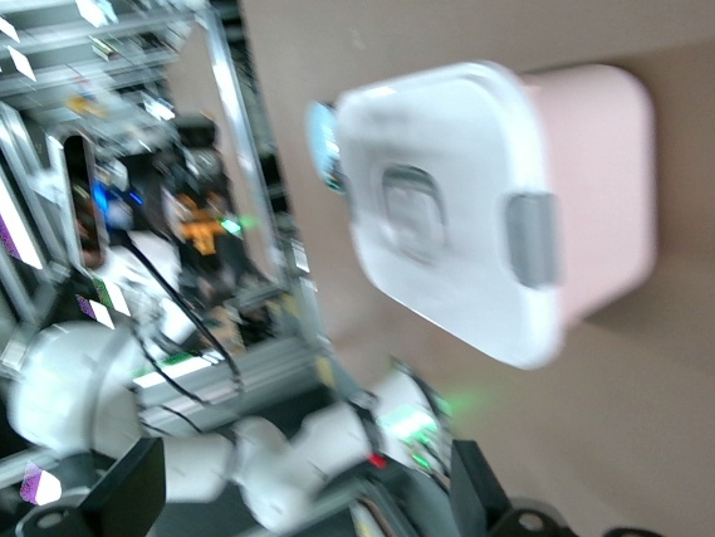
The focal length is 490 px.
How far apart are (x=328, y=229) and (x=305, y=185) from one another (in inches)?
5.79

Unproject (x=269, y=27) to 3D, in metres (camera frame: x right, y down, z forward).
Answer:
(-0.209, -0.573, 1.149)

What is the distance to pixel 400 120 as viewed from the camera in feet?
1.391

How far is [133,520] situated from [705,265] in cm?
42.1

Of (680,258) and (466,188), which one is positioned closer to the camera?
(466,188)

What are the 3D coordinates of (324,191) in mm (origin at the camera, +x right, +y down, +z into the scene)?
(-79, -183, 1166)

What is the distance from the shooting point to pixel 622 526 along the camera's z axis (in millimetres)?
563

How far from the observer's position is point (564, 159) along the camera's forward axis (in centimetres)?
32.8

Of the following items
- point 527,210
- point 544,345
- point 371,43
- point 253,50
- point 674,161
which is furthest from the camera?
point 253,50

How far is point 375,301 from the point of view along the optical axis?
42.91 inches

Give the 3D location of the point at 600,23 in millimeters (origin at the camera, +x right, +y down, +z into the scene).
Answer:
(195, -197, 395)

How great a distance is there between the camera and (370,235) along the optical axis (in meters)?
0.566

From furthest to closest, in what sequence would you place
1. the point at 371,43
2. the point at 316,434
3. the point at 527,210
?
the point at 316,434, the point at 371,43, the point at 527,210

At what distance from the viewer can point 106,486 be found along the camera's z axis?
118 millimetres

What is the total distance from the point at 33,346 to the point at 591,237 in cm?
67.4

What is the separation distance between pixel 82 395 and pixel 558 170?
0.590 meters

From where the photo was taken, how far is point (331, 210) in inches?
46.01

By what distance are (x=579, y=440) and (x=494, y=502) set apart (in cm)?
54.9

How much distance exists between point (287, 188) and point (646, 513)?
1.212m

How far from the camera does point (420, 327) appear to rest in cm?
91.1

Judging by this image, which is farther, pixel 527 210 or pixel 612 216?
pixel 612 216

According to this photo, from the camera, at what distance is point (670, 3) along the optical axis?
34.4 centimetres

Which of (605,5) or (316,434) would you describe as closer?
(605,5)
